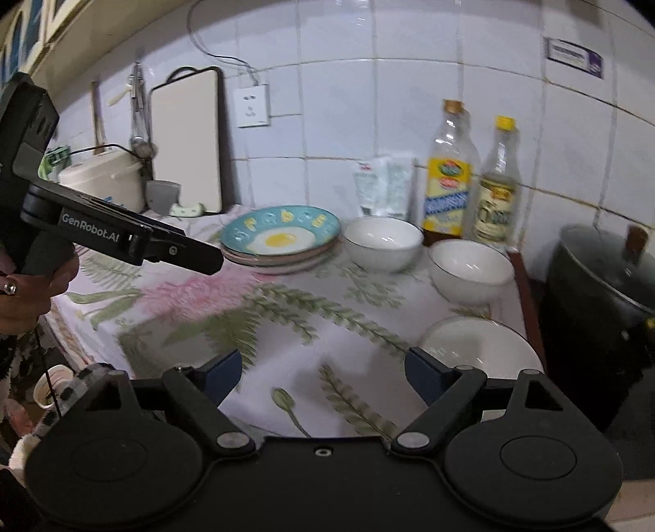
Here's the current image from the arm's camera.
Q: What distance separates the spot at pixel (529, 128) from the camera? Round it. Reply in plain English.
A: Somewhere near 38 centimetres.
Q: Estimate how far the spot at pixel (529, 128) lies from the spot at pixel (448, 46) in the physical scene. Round it. Reply in plain English.
A: About 19 centimetres, straight-line.
Q: Estimate the distance that separates the spot at pixel (473, 131) and the spot at pixel (373, 176). Round it. Reply in plain English.
A: That's roughly 20 centimetres.
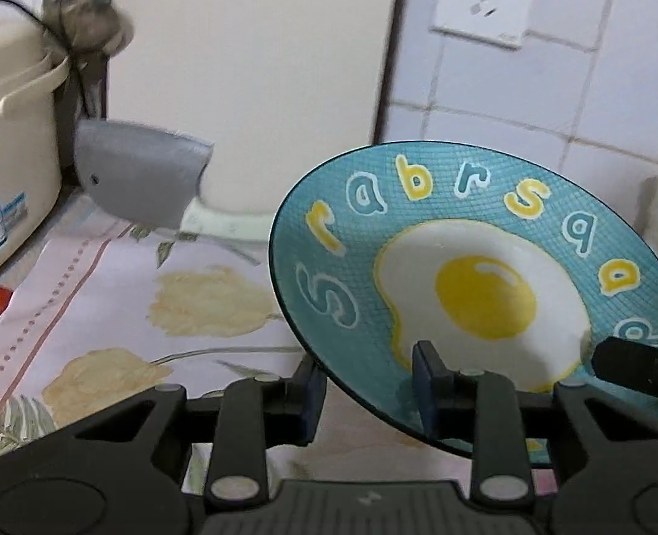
Q: What distance separates the spot at pixel (532, 354) from the camera? Round it. Reply in plain English.
A: Somewhere near 18 centimetres.
Q: Estimate how far the spot at pixel (112, 460) lies from the spot at pixel (603, 118) in the physical scene. Round it. Reply in plain English.
A: About 48 centimetres, straight-line.
Q: Estimate the distance that separates the spot at pixel (423, 253) and the spot at pixel (142, 7). Round it. Reply in plain English.
A: That's roughly 34 centimetres.
